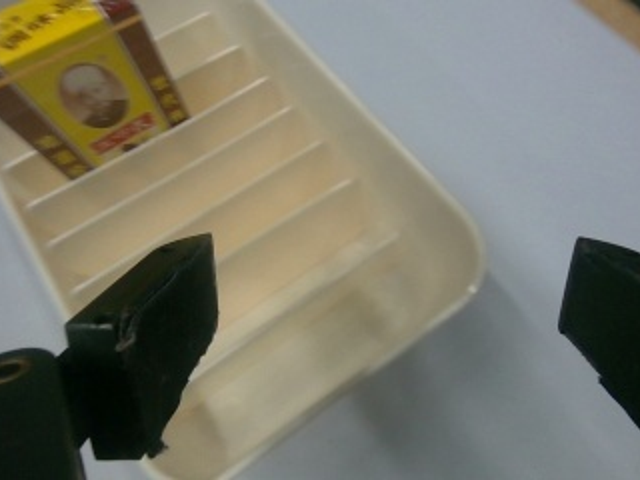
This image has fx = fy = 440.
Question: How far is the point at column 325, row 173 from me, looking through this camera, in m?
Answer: 0.203 meters

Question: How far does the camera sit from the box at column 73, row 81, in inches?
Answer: 6.2 inches

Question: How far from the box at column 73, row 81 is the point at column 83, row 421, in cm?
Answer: 13.2 centimeters

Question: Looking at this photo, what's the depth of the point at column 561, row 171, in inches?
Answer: 10.4 inches

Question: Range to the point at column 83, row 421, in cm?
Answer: 6.9 centimeters

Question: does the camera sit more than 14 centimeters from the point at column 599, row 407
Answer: Yes

